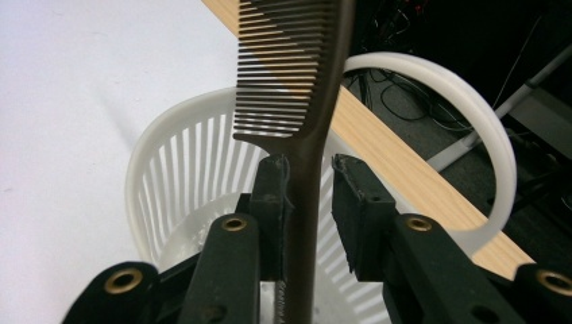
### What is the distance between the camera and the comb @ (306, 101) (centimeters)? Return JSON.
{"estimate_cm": 9.2}

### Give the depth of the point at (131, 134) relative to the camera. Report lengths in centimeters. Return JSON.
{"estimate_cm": 21.9}

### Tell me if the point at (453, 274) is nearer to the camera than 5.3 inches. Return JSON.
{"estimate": true}

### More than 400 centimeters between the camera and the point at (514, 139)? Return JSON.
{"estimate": false}

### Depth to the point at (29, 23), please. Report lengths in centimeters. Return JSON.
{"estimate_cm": 26.1}

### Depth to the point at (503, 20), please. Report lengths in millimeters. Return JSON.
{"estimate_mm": 1135}

